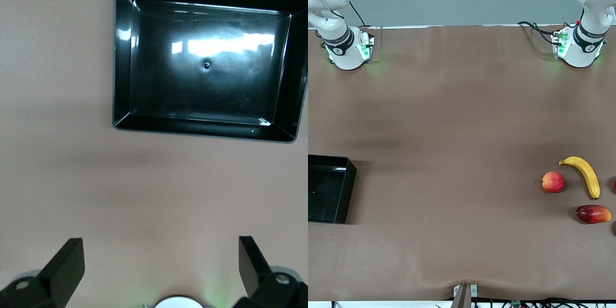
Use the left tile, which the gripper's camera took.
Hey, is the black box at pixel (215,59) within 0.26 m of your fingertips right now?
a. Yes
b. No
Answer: b.
